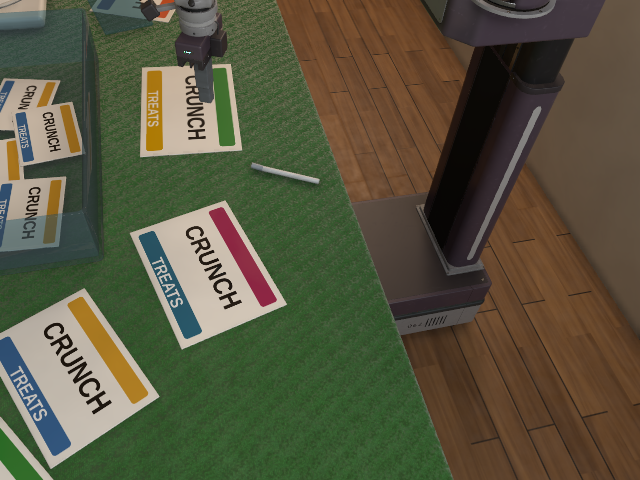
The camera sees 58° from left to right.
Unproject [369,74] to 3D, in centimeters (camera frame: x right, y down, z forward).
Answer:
(23.0, -76.9, 269.7)

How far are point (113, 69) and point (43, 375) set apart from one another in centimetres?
81.6

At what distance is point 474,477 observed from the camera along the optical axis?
1594 millimetres

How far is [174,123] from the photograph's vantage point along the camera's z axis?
132.6 cm

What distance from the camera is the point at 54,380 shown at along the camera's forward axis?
3.051 ft

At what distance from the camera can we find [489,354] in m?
1.833

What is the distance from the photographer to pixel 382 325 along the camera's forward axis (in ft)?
3.410

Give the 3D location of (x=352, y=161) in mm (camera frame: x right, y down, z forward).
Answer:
(130, -315, 2330)

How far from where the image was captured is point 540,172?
2.304 metres

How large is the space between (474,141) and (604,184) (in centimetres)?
77.2

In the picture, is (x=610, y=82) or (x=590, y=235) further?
(x=590, y=235)

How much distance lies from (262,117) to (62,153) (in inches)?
17.51

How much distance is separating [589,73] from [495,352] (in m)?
0.987

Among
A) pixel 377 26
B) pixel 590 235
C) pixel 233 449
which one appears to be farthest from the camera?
pixel 377 26

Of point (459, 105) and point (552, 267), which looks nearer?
point (459, 105)

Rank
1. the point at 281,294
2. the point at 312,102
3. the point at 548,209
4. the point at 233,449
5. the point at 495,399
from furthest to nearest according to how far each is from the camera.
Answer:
the point at 548,209 > the point at 495,399 > the point at 312,102 > the point at 281,294 > the point at 233,449

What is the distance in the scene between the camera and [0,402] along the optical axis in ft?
2.967

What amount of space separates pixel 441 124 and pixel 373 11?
35.72 inches

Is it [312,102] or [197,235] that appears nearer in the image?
[197,235]

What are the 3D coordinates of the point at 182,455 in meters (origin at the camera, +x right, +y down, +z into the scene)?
(-0.207, 0.325, 0.875)

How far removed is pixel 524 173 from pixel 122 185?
170.4 centimetres

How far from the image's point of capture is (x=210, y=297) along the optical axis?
3.434 ft

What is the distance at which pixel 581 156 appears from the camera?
205.2 centimetres
